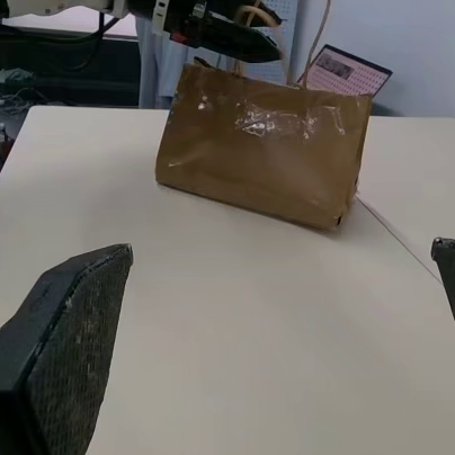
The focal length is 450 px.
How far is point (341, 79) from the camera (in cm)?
108.6
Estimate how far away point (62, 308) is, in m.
0.07
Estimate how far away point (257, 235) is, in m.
0.41
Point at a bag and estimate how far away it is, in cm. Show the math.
Location: (264, 148)
Edge pixels: (180, 78), (365, 130)
Apparent span = sqrt((365 - 180)**2 + (130 - 78)**2) = 192 px
Real span ~ 19.0 cm
Distance from the camera = focal length * real span / apparent span = 450 * 19.0 / 192 = 44.5 cm
